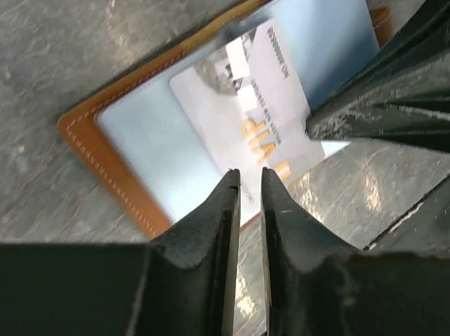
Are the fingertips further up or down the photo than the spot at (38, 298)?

up

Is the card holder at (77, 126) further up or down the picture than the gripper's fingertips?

up

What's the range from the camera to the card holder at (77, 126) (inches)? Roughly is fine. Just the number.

6

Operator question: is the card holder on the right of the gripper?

nope

